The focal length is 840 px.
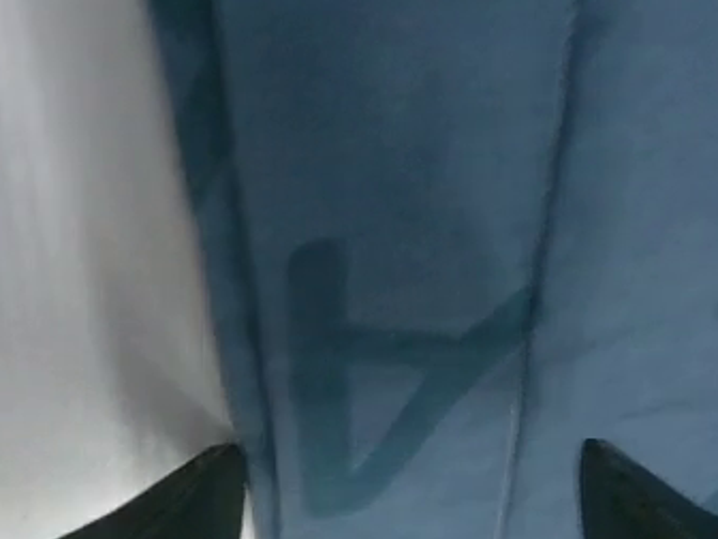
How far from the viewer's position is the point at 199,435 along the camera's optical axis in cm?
13.8

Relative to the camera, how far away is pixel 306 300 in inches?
5.09

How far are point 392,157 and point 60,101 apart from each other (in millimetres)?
44

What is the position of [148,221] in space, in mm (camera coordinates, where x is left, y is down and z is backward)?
(29, -6, -117)

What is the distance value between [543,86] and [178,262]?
2.28 inches

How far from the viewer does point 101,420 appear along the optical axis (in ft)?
0.43

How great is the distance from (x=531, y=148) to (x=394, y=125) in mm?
22

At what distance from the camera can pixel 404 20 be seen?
0.365 feet

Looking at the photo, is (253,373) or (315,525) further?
(315,525)

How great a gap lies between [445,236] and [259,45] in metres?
0.04

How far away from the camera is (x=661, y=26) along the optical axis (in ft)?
0.40

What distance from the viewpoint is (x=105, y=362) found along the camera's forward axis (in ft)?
0.41

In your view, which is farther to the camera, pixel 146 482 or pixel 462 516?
pixel 462 516

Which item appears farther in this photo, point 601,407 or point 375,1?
point 601,407

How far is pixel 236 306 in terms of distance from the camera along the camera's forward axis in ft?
0.42

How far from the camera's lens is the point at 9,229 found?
0.11m

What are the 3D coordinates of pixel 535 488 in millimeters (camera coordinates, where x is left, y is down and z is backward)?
(-36, 45, -167)

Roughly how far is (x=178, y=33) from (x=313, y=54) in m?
0.02

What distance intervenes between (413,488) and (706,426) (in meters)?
0.07

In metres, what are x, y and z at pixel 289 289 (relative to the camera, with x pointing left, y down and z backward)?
(0.010, 0.003, -0.128)

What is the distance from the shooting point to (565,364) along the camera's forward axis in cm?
15.1

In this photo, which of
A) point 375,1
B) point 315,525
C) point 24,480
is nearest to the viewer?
point 375,1

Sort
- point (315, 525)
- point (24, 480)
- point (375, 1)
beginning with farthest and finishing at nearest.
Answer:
point (315, 525) → point (24, 480) → point (375, 1)
